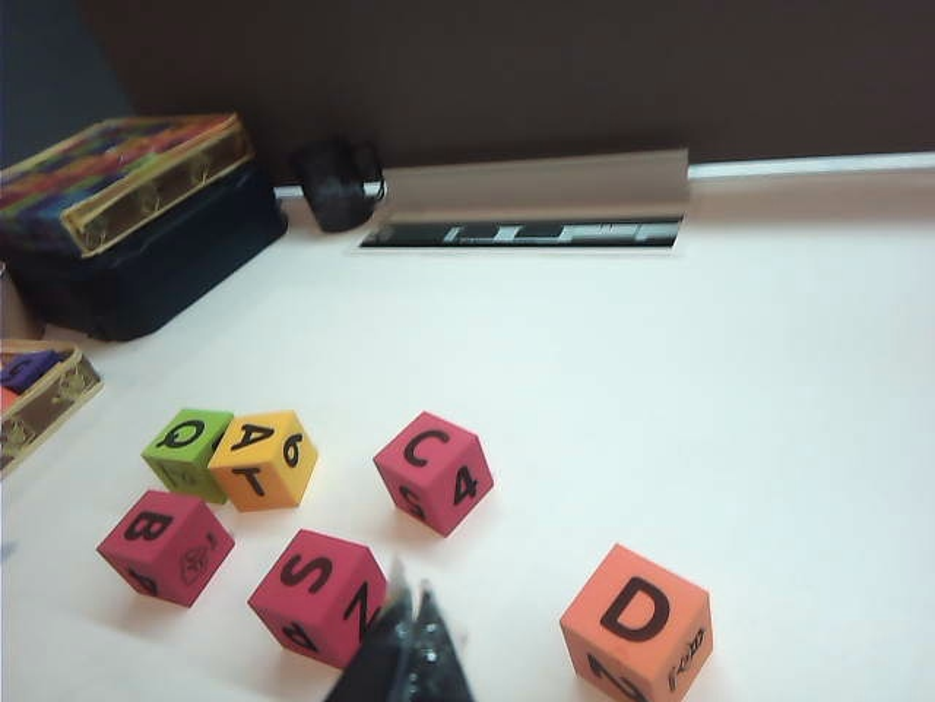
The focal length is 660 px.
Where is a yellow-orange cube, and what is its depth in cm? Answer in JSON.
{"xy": [265, 459], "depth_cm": 45.7}
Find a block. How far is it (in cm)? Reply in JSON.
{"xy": [637, 625], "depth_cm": 30.3}
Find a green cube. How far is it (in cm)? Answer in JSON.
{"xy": [180, 454], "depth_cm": 48.5}
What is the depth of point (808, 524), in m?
0.377
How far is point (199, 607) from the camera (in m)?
0.435
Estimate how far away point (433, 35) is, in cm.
71.3
